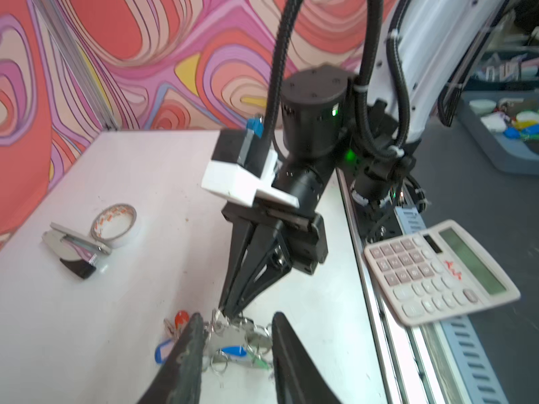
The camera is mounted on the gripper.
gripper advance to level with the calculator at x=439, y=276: 18.3 centimetres
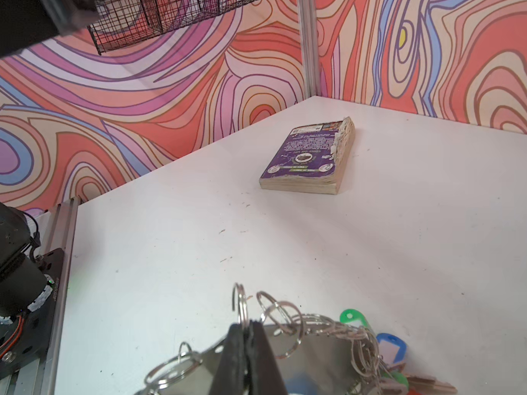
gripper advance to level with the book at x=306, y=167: 33.4 centimetres
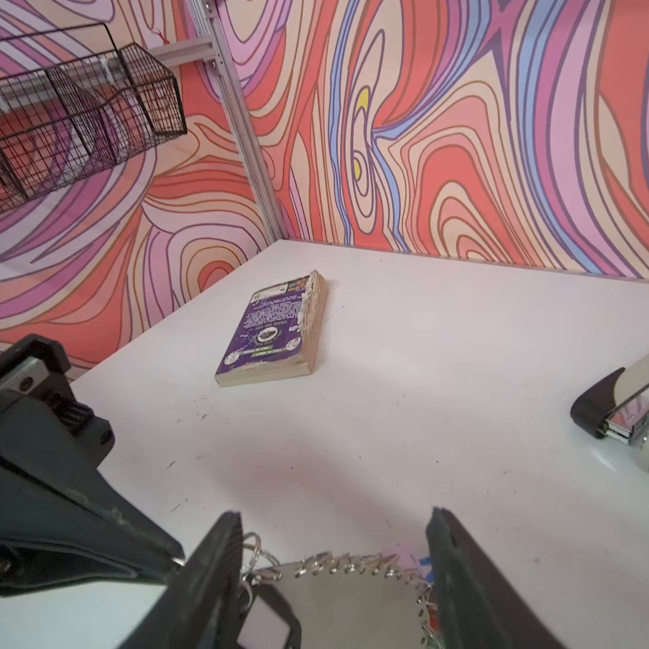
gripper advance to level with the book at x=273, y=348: 35.0 centimetres
